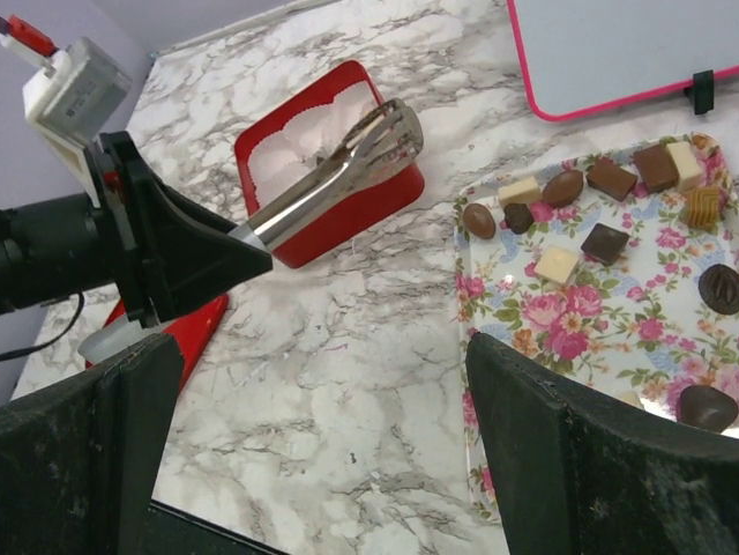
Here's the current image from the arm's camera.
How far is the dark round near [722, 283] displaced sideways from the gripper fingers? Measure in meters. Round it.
Estimate: 0.28 m to the right.
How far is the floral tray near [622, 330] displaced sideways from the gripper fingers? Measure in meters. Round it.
Estimate: 0.22 m to the right.
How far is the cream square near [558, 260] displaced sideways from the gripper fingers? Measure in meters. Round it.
Estimate: 0.19 m to the right.
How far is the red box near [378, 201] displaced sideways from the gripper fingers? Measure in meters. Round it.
Estimate: 0.05 m to the right.
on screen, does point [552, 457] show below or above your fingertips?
In the picture, point [552, 457] is below the fingertips.
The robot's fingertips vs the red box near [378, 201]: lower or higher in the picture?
In the picture, the robot's fingertips appear lower than the red box near [378, 201].
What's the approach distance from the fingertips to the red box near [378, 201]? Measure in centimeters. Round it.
Roughly 31 cm ahead of the tips.
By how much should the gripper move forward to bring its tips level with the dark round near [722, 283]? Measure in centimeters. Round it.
Estimated 14 cm.
